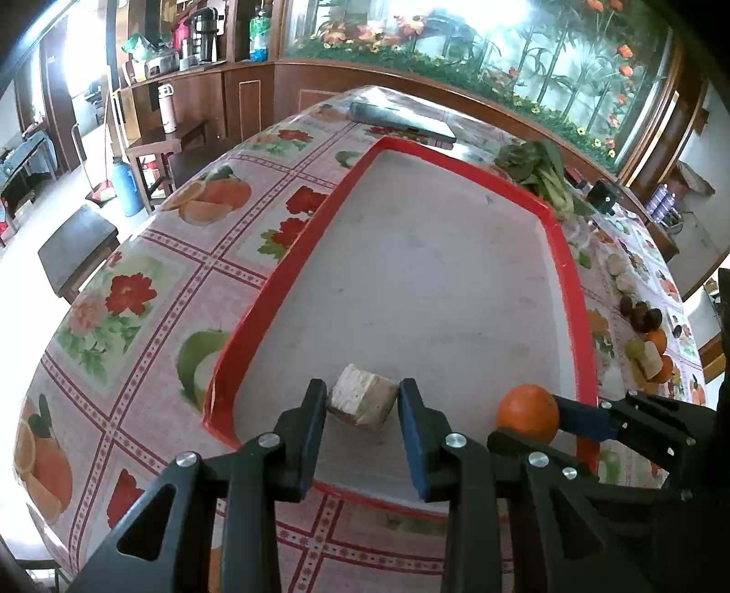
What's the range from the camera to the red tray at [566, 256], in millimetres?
201 millimetres.

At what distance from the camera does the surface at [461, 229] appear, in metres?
0.222 metres.

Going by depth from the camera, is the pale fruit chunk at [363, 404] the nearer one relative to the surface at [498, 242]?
Yes.

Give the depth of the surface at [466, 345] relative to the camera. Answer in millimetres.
161 millimetres.

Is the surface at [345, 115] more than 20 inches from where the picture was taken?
No.

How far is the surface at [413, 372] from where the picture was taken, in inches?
5.7 inches.

